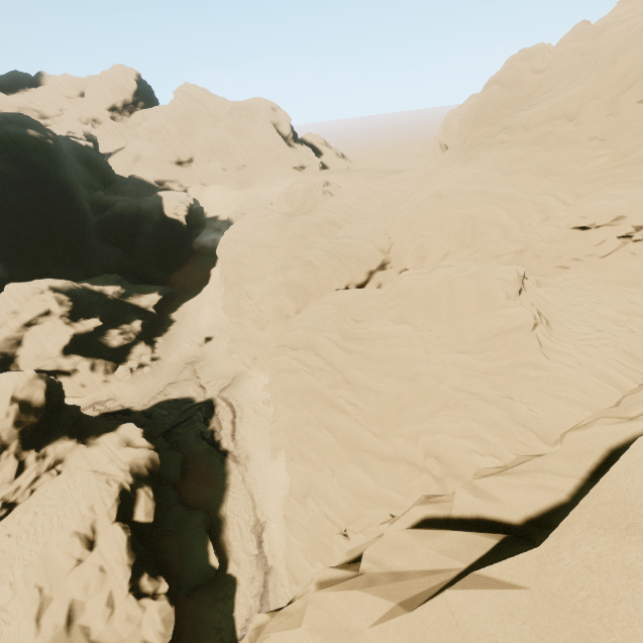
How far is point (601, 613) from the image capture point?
2.37m

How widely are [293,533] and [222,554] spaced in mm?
4909

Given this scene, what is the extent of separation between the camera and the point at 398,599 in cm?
448

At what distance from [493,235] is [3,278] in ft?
175

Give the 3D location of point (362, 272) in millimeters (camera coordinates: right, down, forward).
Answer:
(3436, -4111, 26791)

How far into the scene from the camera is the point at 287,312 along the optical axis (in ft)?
96.4

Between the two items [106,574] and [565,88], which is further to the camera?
[565,88]

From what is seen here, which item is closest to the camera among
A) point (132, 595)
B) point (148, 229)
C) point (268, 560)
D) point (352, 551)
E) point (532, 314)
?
point (352, 551)

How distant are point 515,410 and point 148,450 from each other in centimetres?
2315

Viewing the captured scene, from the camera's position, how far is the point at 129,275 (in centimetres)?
5400

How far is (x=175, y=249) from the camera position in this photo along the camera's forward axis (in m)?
57.3

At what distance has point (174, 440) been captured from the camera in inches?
1147

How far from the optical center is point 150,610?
16065mm

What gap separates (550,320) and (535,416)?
5743mm

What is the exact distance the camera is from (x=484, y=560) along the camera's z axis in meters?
4.80

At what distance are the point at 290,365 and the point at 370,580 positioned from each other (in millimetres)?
17827

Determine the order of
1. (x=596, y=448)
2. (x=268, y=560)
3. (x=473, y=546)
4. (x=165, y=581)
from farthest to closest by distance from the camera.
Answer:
(x=268, y=560) > (x=165, y=581) > (x=596, y=448) > (x=473, y=546)

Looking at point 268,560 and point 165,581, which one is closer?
point 165,581

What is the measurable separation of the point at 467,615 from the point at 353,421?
1679cm

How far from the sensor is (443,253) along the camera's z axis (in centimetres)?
2466

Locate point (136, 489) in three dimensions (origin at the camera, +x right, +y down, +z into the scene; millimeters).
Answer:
(-11640, 10554, 20331)

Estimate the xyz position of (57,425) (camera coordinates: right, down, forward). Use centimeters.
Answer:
(-1800, 707, 2195)
